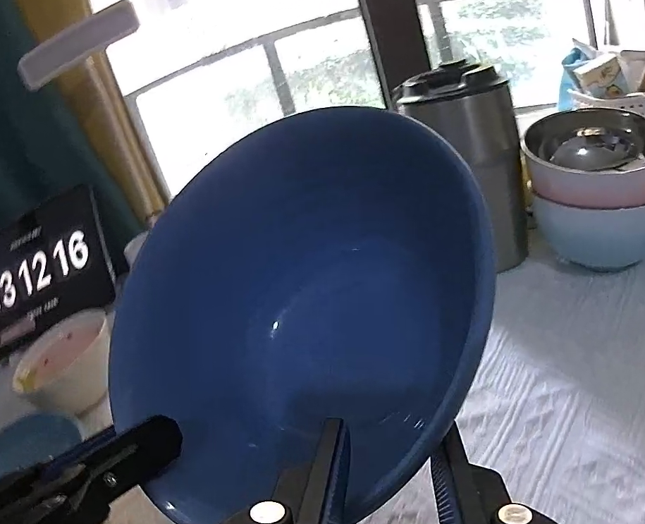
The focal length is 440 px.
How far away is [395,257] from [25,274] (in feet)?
1.858

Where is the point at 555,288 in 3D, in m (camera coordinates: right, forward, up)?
(0.175, 0.292, -0.016)

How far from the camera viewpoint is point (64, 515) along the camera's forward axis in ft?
0.285

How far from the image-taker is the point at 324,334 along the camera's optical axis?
0.184 meters

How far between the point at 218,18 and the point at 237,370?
202.1 centimetres

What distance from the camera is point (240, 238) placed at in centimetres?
19.9

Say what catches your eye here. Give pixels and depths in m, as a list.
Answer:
- white textured cloth (640,456): 0.153 m
- grey pot (464,137): 0.286 m
- pale blue bowl (603,237): 0.251 m

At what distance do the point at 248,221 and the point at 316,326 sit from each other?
57mm

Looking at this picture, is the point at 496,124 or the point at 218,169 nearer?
the point at 218,169

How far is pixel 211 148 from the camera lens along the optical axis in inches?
83.15

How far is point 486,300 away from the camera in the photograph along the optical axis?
0.312 feet

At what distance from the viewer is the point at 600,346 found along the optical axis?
22.6 centimetres

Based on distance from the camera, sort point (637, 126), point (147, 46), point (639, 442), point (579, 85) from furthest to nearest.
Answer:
point (147, 46) > point (579, 85) > point (637, 126) > point (639, 442)

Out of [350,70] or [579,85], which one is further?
[350,70]

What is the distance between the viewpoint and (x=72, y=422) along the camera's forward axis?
26.7cm

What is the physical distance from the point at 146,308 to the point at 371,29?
472 mm

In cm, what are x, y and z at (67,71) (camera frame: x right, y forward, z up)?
(-32.3, 43.5, 24.3)

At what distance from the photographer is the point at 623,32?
5.134ft
